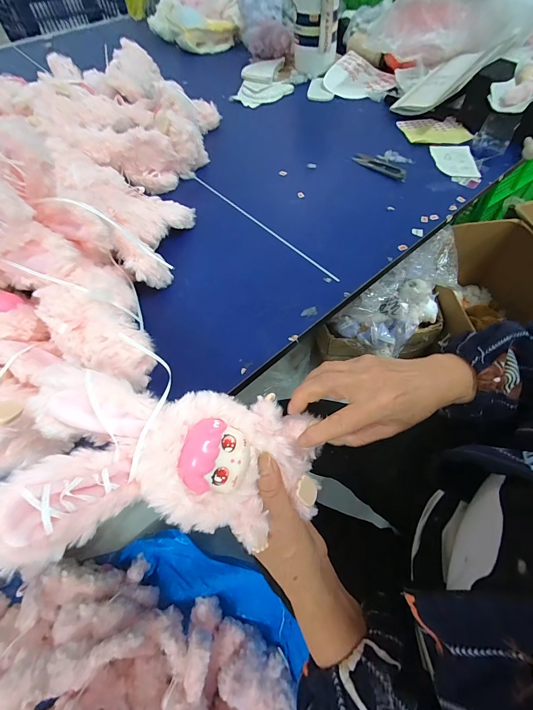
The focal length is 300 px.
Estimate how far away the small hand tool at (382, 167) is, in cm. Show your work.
Edges: (355, 155), (405, 177)
Physical span parallel to the image plane ≈ 9.3 cm
Apparent span = sqrt((405 - 355)^2 + (177 - 155)^2) = 55 px
Distance from the camera = focal length * physical span / apparent span = 300 * 9.3 / 55 = 50.7 cm
